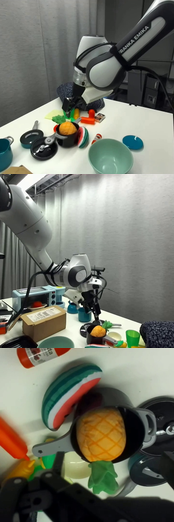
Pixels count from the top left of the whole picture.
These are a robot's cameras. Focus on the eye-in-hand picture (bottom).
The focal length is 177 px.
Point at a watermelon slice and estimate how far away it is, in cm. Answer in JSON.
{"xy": [69, 396], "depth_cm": 26.7}
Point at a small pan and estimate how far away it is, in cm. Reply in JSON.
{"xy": [147, 473], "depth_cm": 40.2}
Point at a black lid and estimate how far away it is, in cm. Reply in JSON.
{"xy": [171, 425], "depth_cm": 32.1}
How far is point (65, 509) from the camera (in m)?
0.096
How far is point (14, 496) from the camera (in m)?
0.095
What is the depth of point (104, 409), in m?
0.269
